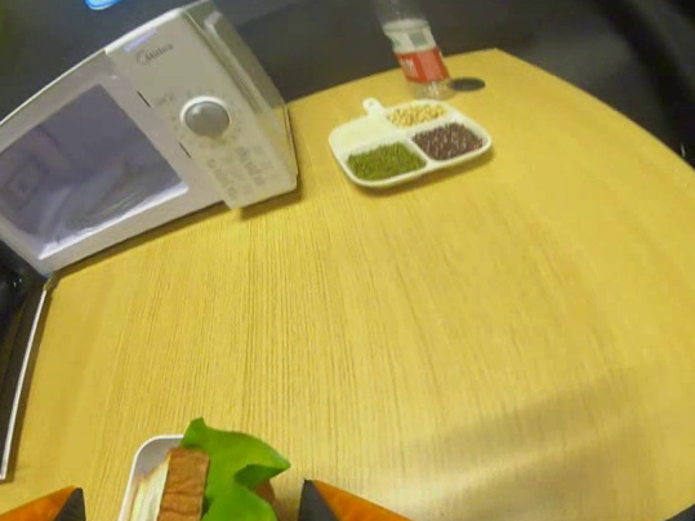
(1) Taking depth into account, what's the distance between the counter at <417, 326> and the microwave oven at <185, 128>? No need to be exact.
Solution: About 11 inches.
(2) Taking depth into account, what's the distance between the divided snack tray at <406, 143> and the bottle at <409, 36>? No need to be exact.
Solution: About 7 inches.
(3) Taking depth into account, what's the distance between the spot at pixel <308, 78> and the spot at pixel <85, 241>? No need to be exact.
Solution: About 19 inches.
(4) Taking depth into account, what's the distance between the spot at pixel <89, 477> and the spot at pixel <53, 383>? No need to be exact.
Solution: About 6 inches.
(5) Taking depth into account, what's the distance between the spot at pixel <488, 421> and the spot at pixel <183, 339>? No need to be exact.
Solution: About 10 inches.
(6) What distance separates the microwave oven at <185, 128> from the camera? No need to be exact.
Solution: About 14 inches.
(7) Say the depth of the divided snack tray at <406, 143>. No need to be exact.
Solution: About 17 inches.
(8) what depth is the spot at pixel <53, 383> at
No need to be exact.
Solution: About 13 inches.
